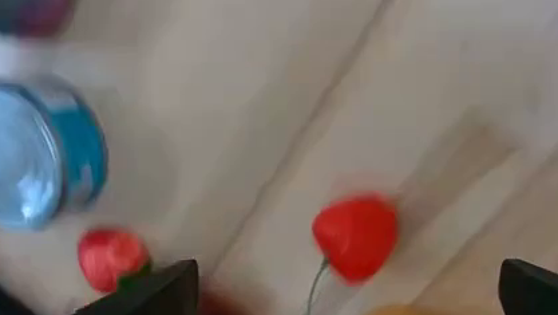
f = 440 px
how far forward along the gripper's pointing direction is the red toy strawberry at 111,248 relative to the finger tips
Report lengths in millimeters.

136 millimeters

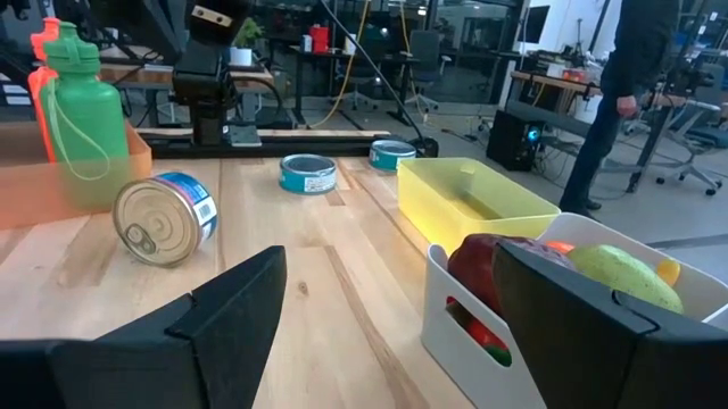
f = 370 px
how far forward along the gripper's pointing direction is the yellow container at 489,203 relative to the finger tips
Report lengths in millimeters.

386 millimeters

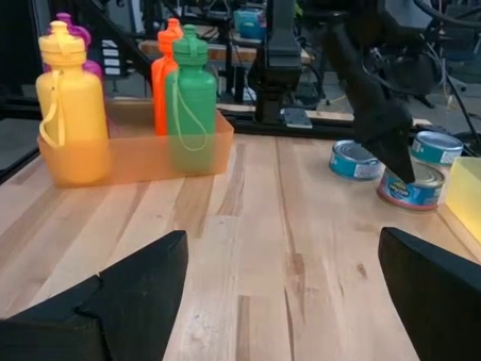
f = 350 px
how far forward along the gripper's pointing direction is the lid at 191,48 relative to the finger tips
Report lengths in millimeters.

393 millimeters

